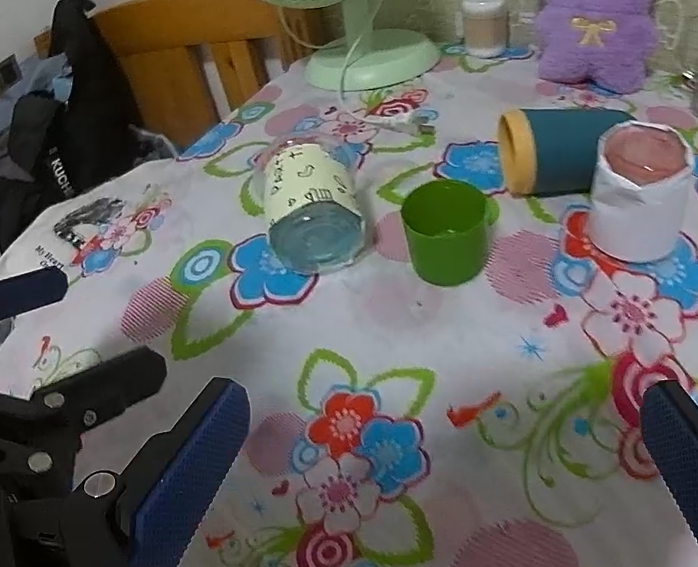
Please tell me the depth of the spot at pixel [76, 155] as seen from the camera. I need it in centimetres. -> 84.3 cm
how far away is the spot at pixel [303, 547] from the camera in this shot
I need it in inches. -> 8.0 in
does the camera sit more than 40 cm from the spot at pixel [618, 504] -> no
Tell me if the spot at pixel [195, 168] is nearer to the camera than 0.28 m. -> no
